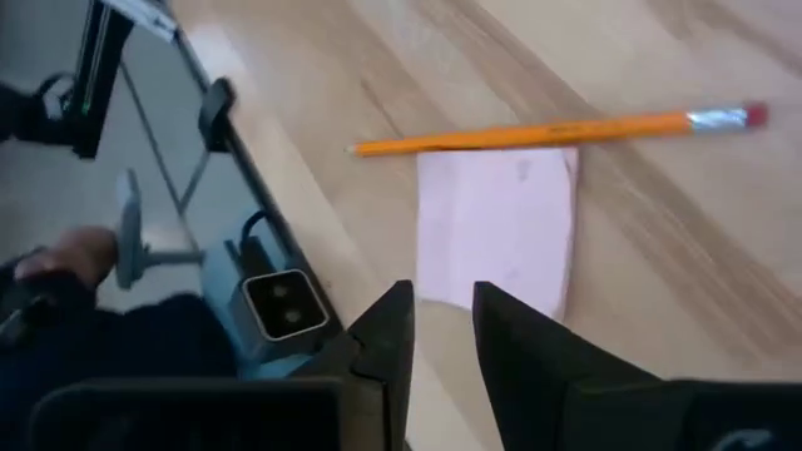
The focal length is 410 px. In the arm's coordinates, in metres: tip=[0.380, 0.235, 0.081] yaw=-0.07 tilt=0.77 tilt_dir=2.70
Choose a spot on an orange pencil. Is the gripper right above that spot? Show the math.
Orange pencil: at (552, 129)
Where the gripper would land: (557, 257)
Error right in the picture: about -0.004 m
Error up in the picture: about 0.053 m
Picture right, in the arm's axes = (cos(yaw), sin(yaw)) = (cos(-0.07), sin(-0.07)) = (0.998, -0.070)
Picture up, in the arm's axes = (-sin(yaw), cos(yaw)) = (0.070, 0.998)
Move = error right * picture right + error up * picture up = -0.004 * (0.998, -0.070) + 0.053 * (0.070, 0.998) = (0.000, 0.053) m
Target = tip + move = (0.380, 0.235) + (0.000, 0.053) = (0.380, 0.288) m
Distance to move = sqrt(0.000^2 + 0.053^2) = 0.053 m
Lined up (within 0.02 m)? 0.053 >= 0.02, so no
